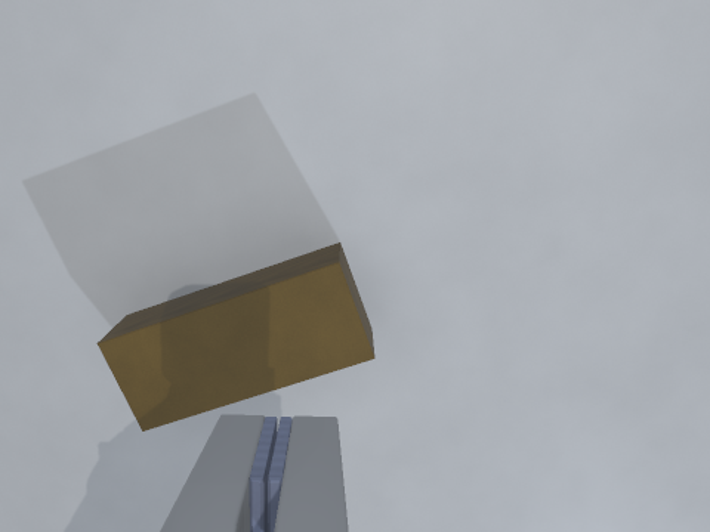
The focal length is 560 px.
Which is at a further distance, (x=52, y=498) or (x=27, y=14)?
(x=52, y=498)

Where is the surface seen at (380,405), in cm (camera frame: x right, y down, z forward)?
(1.4, 7.4, 29.6)

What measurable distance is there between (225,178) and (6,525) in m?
0.243

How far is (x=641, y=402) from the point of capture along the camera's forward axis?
297mm

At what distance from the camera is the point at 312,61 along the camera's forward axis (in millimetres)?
247

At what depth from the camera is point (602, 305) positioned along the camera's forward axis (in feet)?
0.922

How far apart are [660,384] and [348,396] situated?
162 mm

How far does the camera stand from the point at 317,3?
241 mm

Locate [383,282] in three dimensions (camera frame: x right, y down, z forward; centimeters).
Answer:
(1.4, 0.8, 27.7)

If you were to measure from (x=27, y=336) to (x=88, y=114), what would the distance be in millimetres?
120

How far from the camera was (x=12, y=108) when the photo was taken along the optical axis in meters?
0.251

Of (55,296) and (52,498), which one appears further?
(52,498)

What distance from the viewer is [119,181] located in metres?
0.261

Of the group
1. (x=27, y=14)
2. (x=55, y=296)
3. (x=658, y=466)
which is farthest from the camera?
(x=658, y=466)

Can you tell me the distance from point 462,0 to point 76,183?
19.5cm

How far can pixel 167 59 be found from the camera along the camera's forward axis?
9.69 inches

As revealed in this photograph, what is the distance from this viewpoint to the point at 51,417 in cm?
29.6
